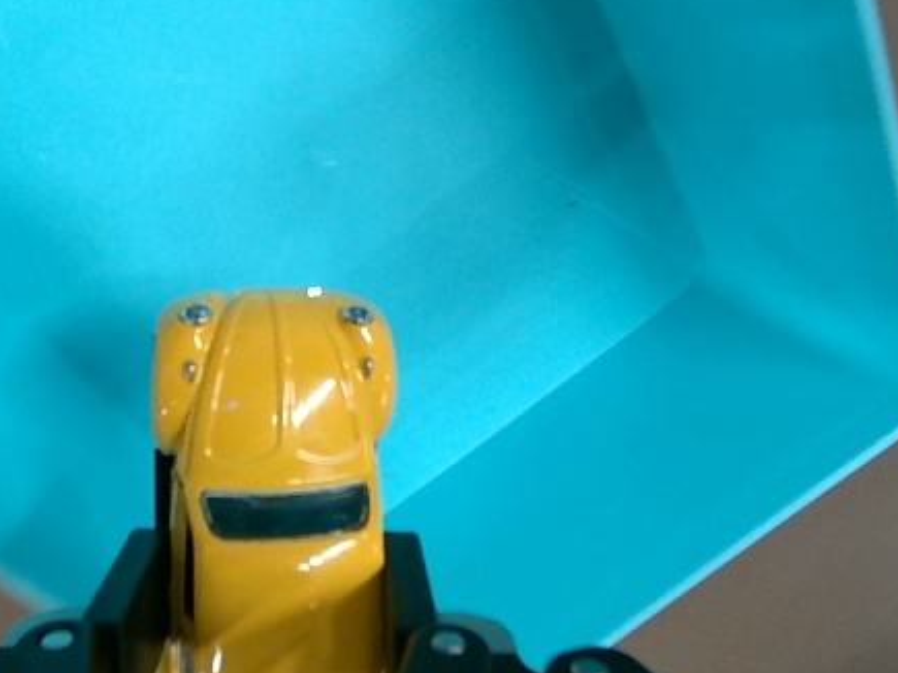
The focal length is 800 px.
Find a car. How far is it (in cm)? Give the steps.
Position in the image: (273, 380)
Endpoints: (170, 532), (382, 532)
Span in the image = 382 - 170 = 212 px
True span ≈ 3.9 cm
Depth = focal length × true span / span in the image = 800 × 3.9 / 212 = 14.7 cm
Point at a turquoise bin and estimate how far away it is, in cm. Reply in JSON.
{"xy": [517, 67], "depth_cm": 28.0}
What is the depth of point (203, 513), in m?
0.14
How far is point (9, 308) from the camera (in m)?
0.26
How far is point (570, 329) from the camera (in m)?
0.34
